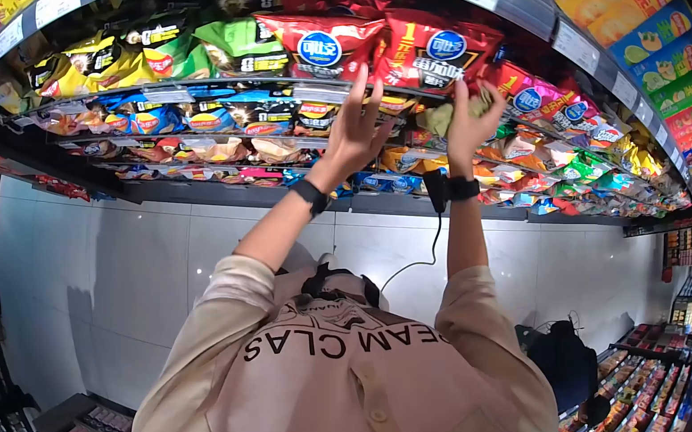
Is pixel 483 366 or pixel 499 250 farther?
pixel 499 250

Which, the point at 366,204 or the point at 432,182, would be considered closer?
the point at 432,182

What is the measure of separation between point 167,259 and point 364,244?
1.17 m

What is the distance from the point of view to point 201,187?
3.859ft

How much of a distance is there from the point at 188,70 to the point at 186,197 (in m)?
1.03

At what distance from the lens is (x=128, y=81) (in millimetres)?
330

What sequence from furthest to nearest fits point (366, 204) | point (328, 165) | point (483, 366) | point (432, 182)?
point (366, 204), point (432, 182), point (328, 165), point (483, 366)

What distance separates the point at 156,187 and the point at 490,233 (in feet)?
6.52

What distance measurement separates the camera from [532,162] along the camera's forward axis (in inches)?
27.89

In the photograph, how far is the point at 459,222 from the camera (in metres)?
0.40

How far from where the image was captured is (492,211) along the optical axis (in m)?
1.44

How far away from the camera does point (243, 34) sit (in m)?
0.30

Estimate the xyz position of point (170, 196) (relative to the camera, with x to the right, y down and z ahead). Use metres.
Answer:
(-0.897, -0.095, 1.195)

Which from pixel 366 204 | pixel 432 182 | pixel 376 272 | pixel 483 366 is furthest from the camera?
pixel 376 272

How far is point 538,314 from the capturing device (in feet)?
5.46

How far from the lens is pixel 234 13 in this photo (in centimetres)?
30.7

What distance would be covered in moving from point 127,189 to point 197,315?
1302mm

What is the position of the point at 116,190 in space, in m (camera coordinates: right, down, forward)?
(-1.189, -0.121, 1.045)

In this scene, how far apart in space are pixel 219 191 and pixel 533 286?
221.4 cm

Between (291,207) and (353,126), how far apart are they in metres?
0.14

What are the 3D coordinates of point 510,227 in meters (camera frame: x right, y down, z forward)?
(1.126, 0.086, 1.625)

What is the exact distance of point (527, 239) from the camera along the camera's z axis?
5.670 ft
